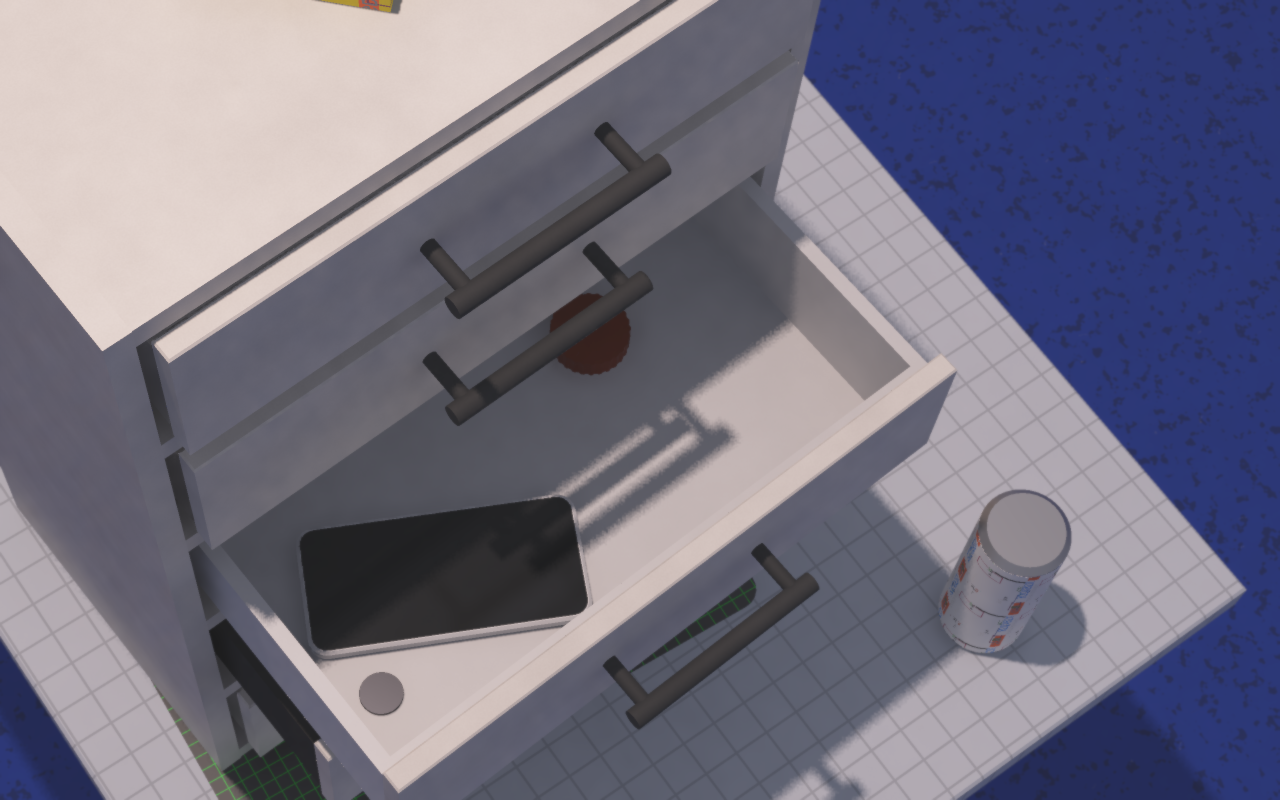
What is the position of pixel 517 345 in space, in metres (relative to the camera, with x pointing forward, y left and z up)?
(1.294, 0.065, 0.029)

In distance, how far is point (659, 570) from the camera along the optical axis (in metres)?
1.151

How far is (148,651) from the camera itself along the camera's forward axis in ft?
4.482

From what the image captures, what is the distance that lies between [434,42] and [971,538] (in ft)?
1.732

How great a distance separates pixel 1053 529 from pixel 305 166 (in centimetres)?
56.6

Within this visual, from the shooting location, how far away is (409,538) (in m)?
1.234

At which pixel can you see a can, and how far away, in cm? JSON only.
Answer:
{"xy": [1004, 570], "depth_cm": 136.4}

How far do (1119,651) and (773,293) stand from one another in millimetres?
353

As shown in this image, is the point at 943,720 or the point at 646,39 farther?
the point at 943,720

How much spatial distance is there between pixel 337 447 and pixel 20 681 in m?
1.044

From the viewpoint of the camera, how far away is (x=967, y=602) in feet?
4.682

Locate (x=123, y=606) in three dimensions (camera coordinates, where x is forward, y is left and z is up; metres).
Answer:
(1.339, 0.282, -0.113)

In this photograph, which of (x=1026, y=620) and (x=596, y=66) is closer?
(x=596, y=66)

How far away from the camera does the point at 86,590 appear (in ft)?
4.717

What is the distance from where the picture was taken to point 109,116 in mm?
975

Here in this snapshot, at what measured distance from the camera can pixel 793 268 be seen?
49.99 inches

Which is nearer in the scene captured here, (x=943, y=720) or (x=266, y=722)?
(x=266, y=722)

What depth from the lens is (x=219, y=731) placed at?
1.359 meters
